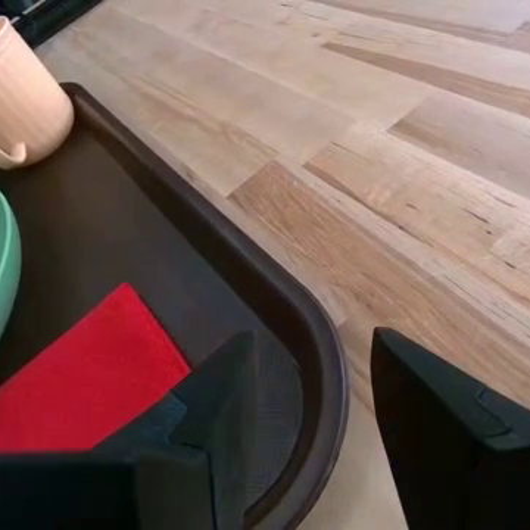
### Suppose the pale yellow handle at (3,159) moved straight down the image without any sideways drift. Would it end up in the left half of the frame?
Yes

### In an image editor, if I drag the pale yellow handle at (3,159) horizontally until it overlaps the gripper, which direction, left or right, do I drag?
Right

